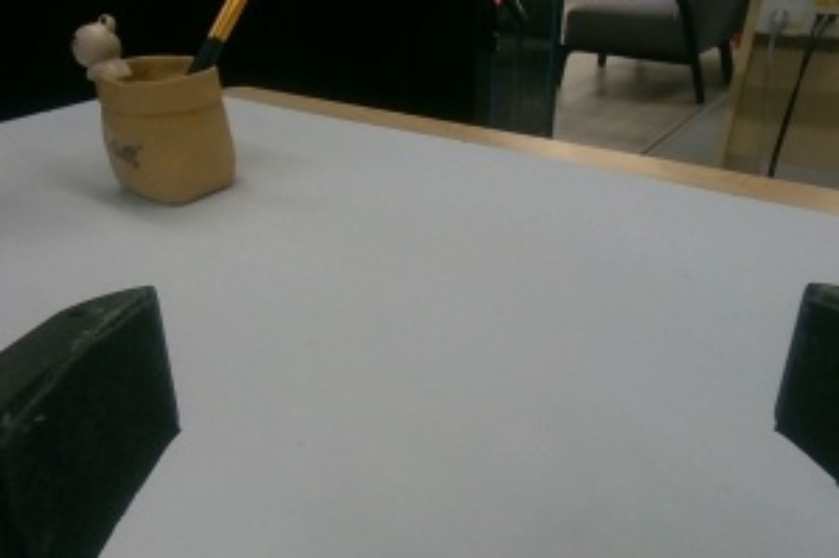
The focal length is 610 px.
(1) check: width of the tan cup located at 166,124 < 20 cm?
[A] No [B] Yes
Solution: [B] Yes
